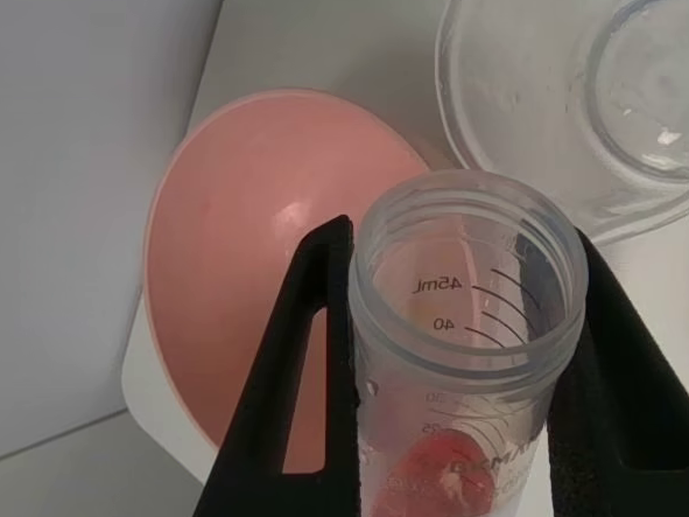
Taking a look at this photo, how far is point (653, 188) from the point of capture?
26.4 cm

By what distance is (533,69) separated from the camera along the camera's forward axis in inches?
9.12

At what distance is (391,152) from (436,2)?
76mm

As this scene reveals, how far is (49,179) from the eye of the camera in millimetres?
335

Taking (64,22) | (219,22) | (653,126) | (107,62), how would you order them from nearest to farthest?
(653,126)
(64,22)
(107,62)
(219,22)

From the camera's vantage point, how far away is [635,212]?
0.271 m

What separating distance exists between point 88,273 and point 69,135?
0.266 ft

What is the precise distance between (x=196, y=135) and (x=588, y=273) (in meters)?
0.204

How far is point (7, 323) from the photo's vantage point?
36.0 cm

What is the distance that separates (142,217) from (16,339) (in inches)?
3.33

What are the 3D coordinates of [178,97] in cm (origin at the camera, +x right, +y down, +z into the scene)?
(-8.0, -7.9, 37.2)

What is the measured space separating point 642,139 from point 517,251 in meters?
0.172

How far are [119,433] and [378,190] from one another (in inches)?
10.51

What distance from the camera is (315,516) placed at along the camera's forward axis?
0.074 metres

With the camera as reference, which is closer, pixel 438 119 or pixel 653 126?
pixel 653 126

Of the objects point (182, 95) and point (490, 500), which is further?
point (182, 95)

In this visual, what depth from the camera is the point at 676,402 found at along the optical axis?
3.26 inches

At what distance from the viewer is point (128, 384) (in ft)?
1.469

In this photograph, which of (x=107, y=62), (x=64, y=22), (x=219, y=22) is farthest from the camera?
(x=219, y=22)

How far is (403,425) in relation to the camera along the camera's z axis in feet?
0.344

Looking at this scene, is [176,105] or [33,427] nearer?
[176,105]

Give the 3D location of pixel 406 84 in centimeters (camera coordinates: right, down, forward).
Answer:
(2.6, -7.3, 31.6)

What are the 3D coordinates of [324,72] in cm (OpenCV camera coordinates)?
(-0.8, -8.2, 33.6)
